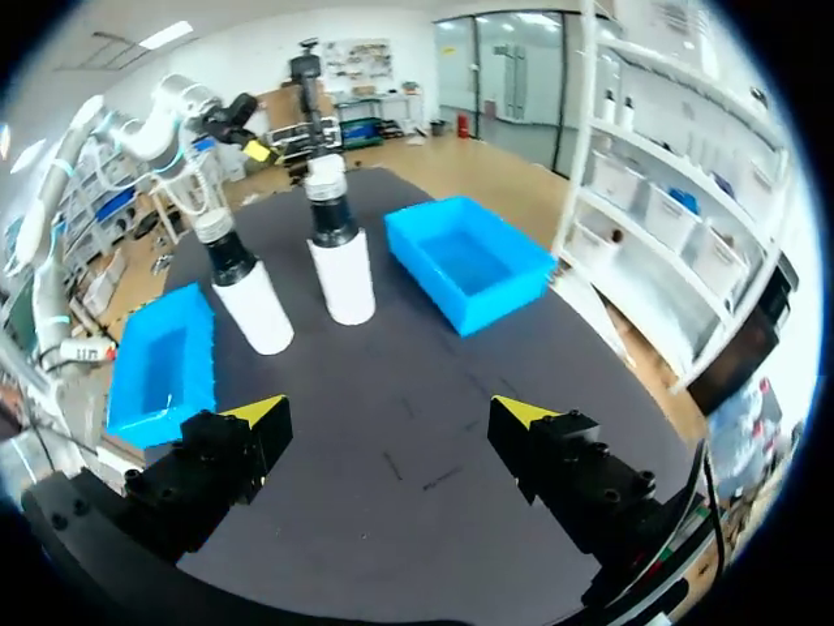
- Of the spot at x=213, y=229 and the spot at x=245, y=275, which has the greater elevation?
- the spot at x=213, y=229
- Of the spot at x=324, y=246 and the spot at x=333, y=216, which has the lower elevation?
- the spot at x=324, y=246
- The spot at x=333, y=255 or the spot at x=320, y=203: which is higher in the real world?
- the spot at x=320, y=203
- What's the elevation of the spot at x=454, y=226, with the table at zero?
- 0.016 m
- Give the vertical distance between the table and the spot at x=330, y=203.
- 0.174 m
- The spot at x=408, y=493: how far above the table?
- 0.000 m
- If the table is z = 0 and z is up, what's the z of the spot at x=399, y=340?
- 0.000 m
